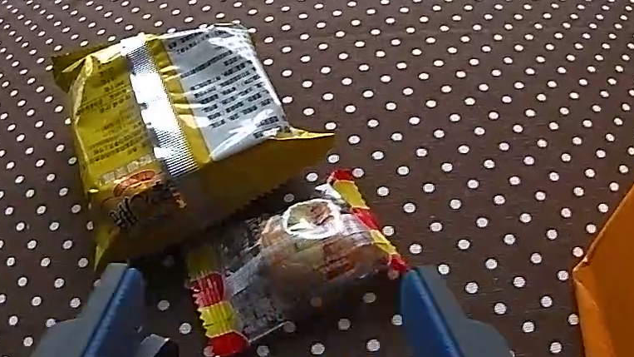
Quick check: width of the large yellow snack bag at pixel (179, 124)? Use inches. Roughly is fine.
Close to 3 inches.
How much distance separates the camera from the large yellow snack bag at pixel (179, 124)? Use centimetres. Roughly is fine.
17 centimetres from the camera.
